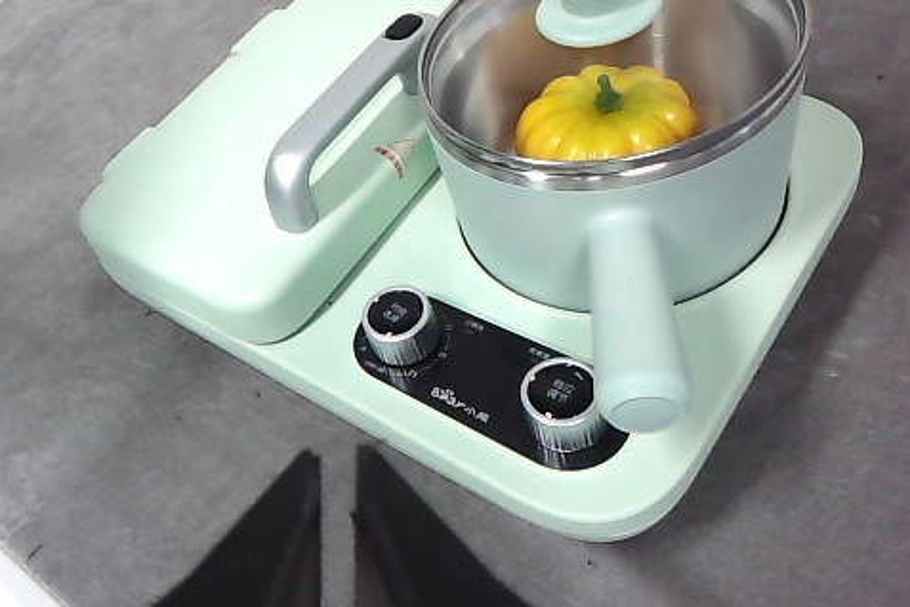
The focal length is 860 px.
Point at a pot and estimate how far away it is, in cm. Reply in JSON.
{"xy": [617, 237], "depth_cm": 33.1}
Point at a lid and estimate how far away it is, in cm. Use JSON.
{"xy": [689, 2], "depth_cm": 37.6}
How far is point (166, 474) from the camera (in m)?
0.468
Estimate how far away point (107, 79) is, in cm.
74.7
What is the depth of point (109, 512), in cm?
46.4
